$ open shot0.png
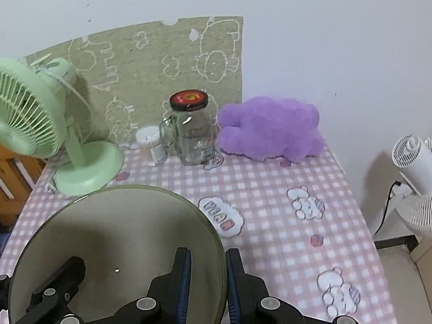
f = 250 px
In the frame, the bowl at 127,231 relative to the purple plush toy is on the left.
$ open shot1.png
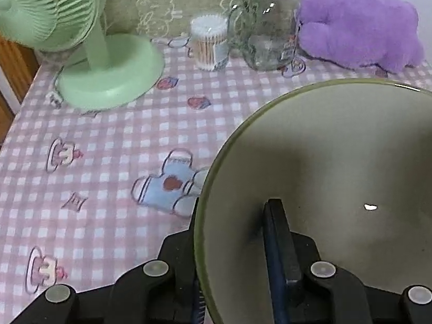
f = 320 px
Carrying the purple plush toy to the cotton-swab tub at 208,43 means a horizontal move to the left in the frame.
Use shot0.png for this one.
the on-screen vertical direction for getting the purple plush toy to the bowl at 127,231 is down
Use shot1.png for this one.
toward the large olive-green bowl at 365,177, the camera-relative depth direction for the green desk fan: closer
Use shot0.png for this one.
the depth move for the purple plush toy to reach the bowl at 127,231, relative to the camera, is closer
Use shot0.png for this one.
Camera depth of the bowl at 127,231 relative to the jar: closer.
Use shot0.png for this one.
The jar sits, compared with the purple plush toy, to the left in the photo.
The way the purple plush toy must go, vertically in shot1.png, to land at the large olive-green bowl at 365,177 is down.
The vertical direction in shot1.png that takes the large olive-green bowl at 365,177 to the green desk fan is up.
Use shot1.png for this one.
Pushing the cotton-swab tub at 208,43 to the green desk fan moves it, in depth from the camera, closer
